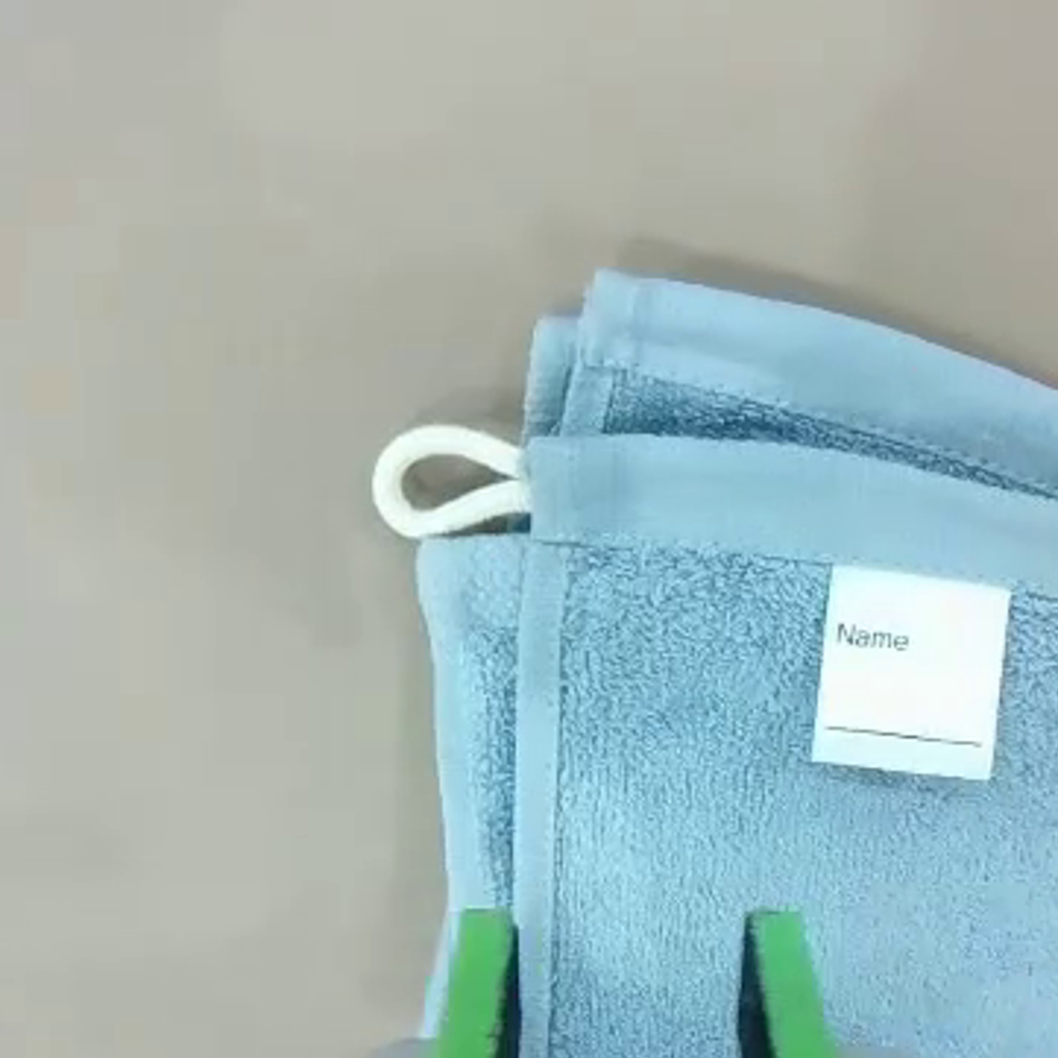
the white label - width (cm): 3
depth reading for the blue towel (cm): 18
